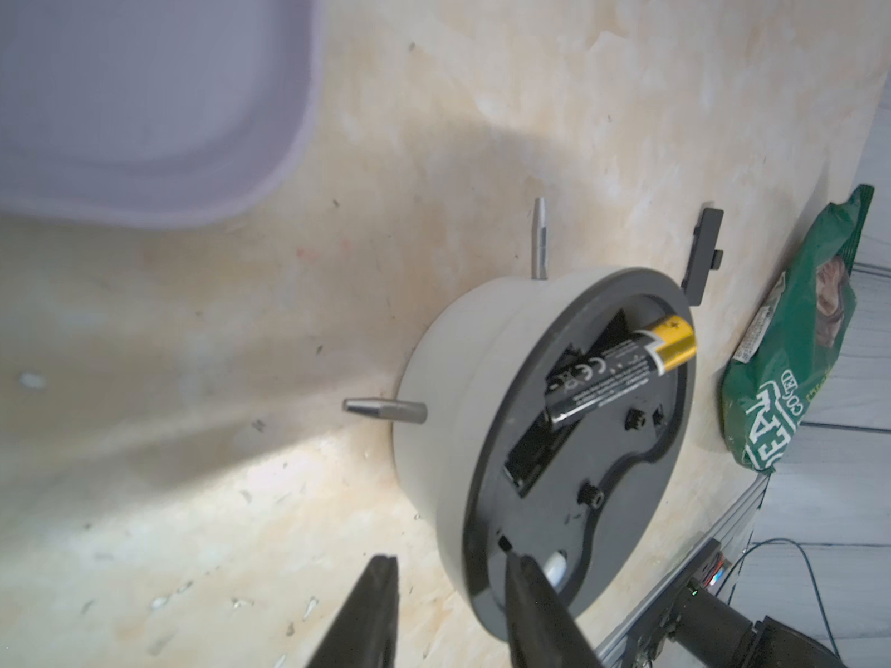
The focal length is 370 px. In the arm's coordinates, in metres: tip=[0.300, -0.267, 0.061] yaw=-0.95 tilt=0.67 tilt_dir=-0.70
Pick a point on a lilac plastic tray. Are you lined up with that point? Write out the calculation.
Lilac plastic tray: pixel (118, 112)
Where the gripper would land if lowered straight down: (439, 562)
Offset right in the image ≈ -0.046 m
Offset up in the image ≈ 0.096 m
Image right, in the arm's axes = (cos(yaw), sin(yaw)) = (cos(-0.95), sin(-0.95)) = (0.582, -0.813)
Image up, in the arm's axes = (-sin(yaw), cos(yaw)) = (0.813, 0.582)
Move = offset right * image right + offset up * image up = -0.046 * (0.582, -0.813) + 0.096 * (0.813, 0.582) = (0.051, 0.093) m
Goal = tip + move = (0.300, -0.267) + (0.051, 0.093) = (0.351, -0.174) m
Distance to move = sqrt(0.051^2 + 0.093^2) = 0.106 m
Lined up (within 0.02 m)? 0.106 >= 0.02, so no
